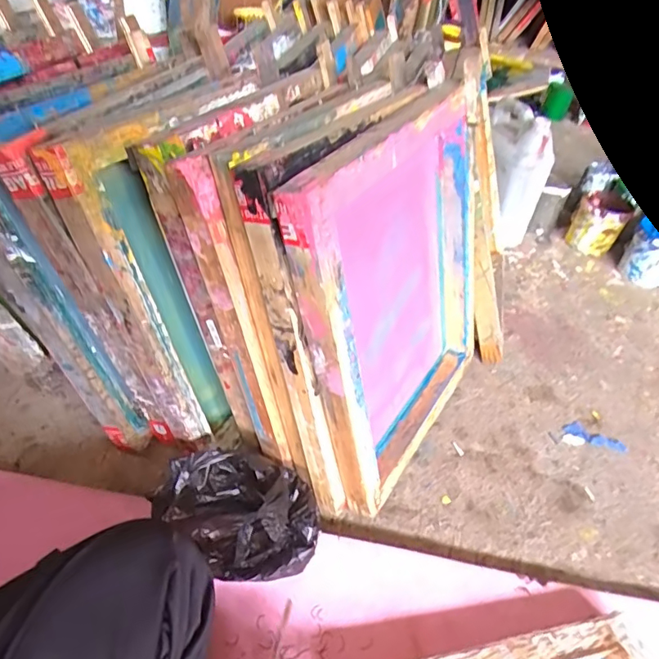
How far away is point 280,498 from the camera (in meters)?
0.575

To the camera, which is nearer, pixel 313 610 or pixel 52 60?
pixel 313 610

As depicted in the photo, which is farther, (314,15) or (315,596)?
(314,15)

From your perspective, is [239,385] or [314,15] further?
[314,15]

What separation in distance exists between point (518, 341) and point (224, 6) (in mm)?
913

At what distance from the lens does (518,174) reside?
1.076 metres

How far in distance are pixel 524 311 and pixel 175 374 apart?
29.89 inches

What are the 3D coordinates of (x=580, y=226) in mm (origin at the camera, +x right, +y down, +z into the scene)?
(612, -252, 1232)

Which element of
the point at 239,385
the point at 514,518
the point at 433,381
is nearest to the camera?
the point at 239,385

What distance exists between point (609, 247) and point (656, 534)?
2.387 feet

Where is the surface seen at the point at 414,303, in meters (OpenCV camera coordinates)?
(0.125, -0.038, 0.738)

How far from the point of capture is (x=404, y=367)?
76.3 centimetres

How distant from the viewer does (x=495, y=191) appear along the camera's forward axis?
1.067 meters

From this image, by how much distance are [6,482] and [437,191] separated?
68.7 cm

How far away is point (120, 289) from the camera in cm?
53.0

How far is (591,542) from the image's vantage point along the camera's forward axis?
70.9 centimetres

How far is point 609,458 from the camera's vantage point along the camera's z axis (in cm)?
81.6

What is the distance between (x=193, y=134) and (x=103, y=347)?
11.98 inches

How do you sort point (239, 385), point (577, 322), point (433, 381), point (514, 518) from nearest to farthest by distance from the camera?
point (239, 385), point (514, 518), point (433, 381), point (577, 322)

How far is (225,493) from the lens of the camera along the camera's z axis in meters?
0.673

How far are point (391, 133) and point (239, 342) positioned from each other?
282mm

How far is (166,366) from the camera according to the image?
596 mm

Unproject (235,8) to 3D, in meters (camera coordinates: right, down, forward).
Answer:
(-0.205, -0.704, 1.111)
